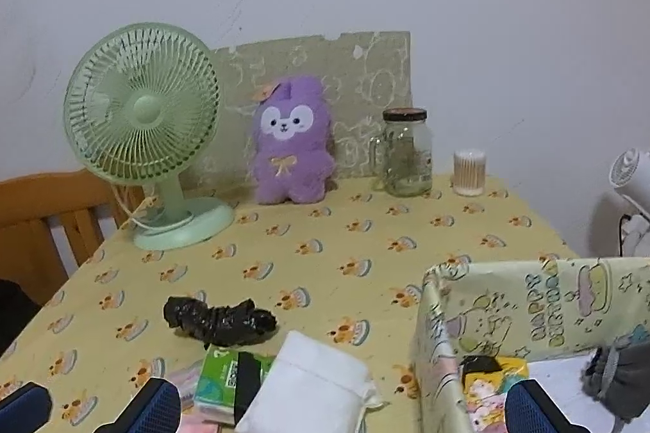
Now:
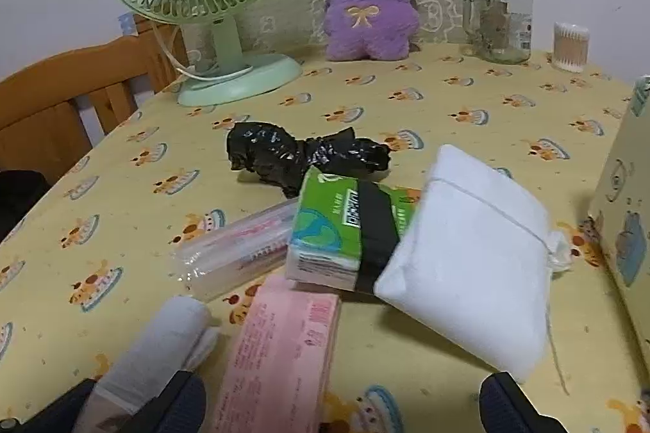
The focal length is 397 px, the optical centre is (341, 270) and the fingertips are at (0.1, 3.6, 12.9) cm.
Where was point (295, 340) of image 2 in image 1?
out of view
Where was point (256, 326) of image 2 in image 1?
out of view
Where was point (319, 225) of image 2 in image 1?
[211, 387]
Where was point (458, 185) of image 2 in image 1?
[291, 362]
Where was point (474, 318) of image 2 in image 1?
out of view
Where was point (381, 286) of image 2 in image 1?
[238, 427]
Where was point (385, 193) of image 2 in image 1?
[257, 361]
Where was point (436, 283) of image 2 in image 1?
[267, 425]
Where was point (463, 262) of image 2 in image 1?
[283, 413]
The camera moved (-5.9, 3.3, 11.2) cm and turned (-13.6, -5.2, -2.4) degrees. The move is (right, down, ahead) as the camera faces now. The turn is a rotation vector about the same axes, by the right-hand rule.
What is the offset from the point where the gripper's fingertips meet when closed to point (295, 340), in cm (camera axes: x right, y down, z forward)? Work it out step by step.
Match in image 1: out of view, so can't triangulate
Depth by eye ≈ 15.7 cm
Right of the camera = (x - centre x) * depth / focal length = (295 - 341) * 15.7 / 397 = -1.8 cm
Down from the camera = (y - centre y) * depth / focal length = (340 - 270) * 15.7 / 397 = 2.8 cm
Offset = (right, down, depth) - fingertips = (-1.8, 2.8, 15.7) - (0.1, 3.6, 12.9) = (-1.9, -0.8, 2.8) cm
Would closing now pinch that exact spot? no
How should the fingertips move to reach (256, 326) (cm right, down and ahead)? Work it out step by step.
Match in image 1: out of view, so can't triangulate
Depth by eye ≈ 16.4 cm
Right of the camera = (x - centre x) * depth / focal length = (256 - 341) * 16.4 / 397 = -3.5 cm
Down from the camera = (y - centre y) * depth / focal length = (326 - 270) * 16.4 / 397 = 2.3 cm
Offset = (right, down, depth) - fingertips = (-3.5, 2.3, 16.4) - (0.1, 3.6, 12.9) = (-3.6, -1.3, 3.5) cm
Would closing now pinch that exact spot? no
